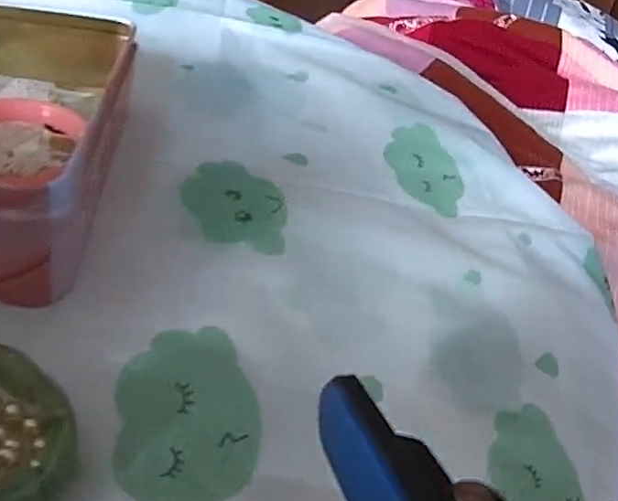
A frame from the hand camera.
Question: Find any bedsheet and give the pixel.
Answer: 338,252

Question: Along the viewing direction, how far away is the spot at 541,222? In cm, please. Reply in plain English.
Answer: 29.5cm from the camera.

Question: depth from camera for the spot at 308,459
In cm, please. Reply in plain English.
Answer: 15.8cm from the camera.

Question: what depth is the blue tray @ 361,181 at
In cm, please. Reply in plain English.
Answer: I don't see the blue tray anywhere in the frame.

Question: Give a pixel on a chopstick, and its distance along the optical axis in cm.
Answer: This image doesn't seem to have a chopstick in it.

